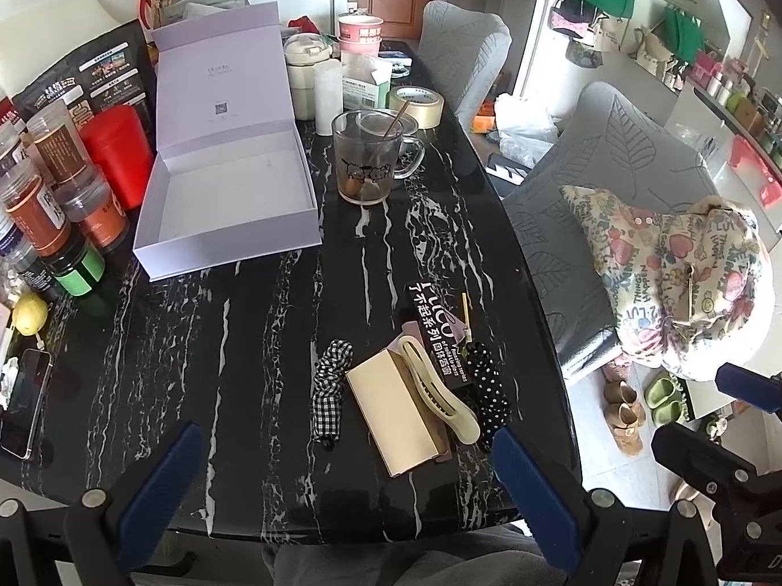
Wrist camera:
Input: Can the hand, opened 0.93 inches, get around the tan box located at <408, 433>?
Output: No
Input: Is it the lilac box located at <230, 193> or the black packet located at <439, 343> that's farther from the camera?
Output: lilac box
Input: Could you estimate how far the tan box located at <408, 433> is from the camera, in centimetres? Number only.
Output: 26.6
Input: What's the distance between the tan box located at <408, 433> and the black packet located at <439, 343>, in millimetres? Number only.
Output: 94
